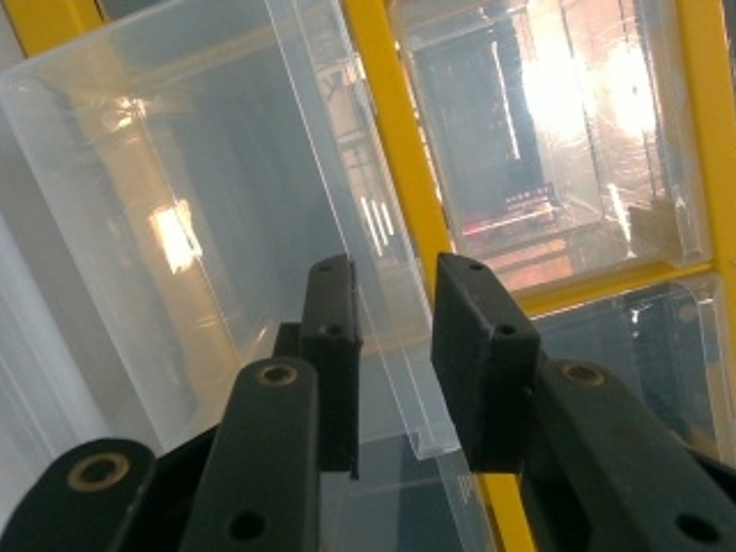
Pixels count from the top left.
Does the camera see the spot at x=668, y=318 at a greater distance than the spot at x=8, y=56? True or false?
true
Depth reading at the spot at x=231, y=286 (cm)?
18.7
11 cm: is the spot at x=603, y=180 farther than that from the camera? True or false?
true
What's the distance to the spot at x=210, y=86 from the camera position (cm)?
16.5
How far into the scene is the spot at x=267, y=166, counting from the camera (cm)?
17.4
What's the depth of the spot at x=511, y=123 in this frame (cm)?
17.8
